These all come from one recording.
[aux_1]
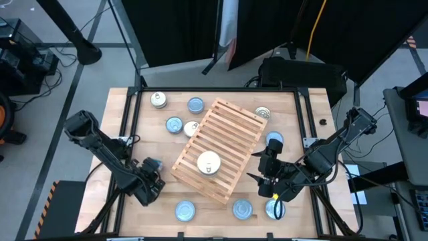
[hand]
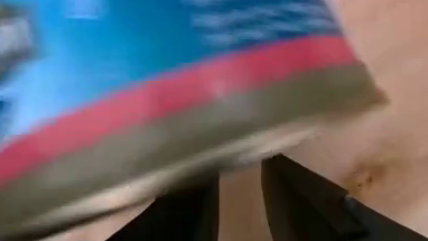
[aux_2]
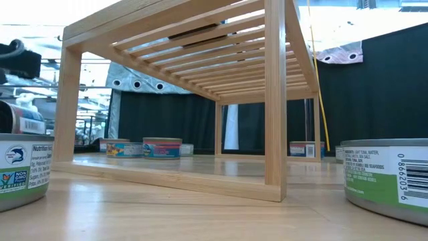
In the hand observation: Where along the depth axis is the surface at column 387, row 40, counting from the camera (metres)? 0.122 metres
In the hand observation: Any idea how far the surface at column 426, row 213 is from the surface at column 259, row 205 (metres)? 0.054 metres
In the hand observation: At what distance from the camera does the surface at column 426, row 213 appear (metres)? 0.121 metres
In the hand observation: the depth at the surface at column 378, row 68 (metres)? 0.122 metres
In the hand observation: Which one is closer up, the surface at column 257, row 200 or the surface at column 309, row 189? The surface at column 309, row 189
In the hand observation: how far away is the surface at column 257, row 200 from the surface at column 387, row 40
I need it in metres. 0.070 metres
